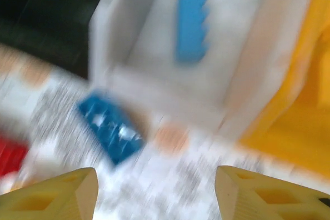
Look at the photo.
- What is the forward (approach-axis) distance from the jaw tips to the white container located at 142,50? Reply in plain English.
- Around 13.8cm to go.
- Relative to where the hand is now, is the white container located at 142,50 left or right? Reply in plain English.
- The answer is left.
